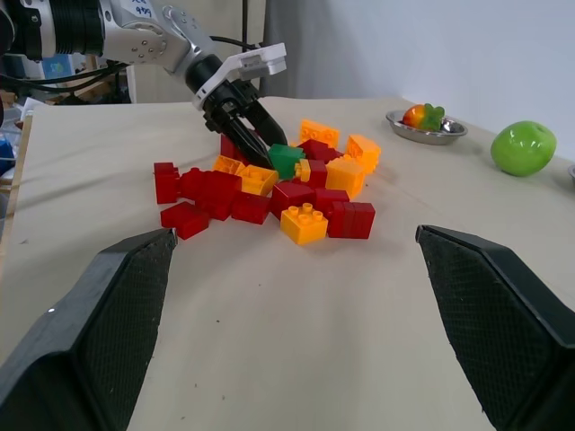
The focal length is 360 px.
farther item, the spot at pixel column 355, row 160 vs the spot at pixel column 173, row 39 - The spot at pixel column 355, row 160.
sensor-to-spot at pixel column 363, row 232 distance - 33 centimeters.
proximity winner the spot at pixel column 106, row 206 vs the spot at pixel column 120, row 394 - The spot at pixel column 120, row 394.
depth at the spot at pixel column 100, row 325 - 6 centimeters.
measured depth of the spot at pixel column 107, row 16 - 33 centimeters.
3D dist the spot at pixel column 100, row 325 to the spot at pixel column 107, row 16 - 36 centimeters.
